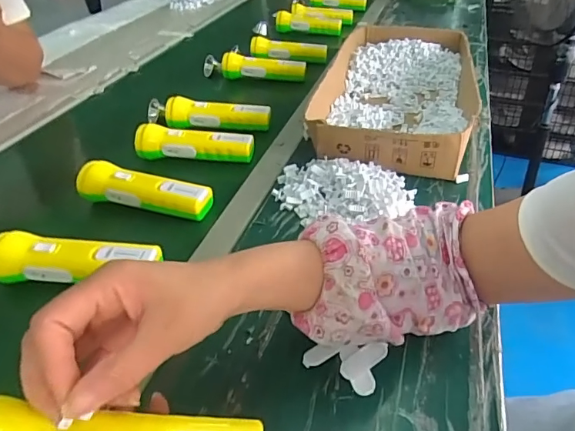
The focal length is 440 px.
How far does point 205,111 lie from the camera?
28.93 inches

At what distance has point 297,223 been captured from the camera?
1.818 feet

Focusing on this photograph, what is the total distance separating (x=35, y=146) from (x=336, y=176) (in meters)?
0.621

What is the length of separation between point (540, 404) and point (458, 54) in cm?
63.7

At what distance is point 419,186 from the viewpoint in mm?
590

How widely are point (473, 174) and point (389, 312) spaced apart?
1.041 ft

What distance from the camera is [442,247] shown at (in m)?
0.389

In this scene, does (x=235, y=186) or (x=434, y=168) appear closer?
(x=434, y=168)

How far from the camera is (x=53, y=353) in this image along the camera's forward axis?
270 millimetres

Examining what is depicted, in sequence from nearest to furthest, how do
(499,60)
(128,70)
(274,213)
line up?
(274,213) → (128,70) → (499,60)

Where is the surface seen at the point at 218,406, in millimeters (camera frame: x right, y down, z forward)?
(-53, 154, 392)

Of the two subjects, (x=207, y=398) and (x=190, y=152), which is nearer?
(x=207, y=398)

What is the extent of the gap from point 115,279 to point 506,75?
1.794 m

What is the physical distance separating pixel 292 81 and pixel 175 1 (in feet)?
2.171

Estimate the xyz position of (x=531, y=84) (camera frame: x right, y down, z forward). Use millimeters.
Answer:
(988, -530, 1610)

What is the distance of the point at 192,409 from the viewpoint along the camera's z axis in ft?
1.273

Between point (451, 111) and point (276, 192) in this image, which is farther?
point (451, 111)

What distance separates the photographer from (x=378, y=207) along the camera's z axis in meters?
0.527

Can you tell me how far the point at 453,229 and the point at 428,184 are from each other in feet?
0.733

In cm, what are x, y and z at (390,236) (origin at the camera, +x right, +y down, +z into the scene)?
(9.1, 1.8, 37.6)

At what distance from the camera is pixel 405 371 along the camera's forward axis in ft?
1.317

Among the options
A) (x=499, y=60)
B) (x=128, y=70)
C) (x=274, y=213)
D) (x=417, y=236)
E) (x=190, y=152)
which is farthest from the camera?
(x=499, y=60)

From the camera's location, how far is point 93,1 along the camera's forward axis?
1.674 meters
